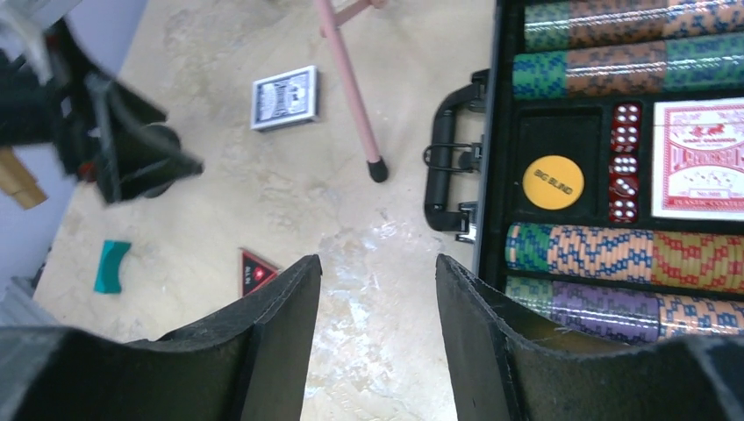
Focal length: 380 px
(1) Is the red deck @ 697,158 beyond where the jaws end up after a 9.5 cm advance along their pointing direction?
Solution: yes
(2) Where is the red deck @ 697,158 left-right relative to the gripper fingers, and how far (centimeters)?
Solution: 23.6 cm to the right.
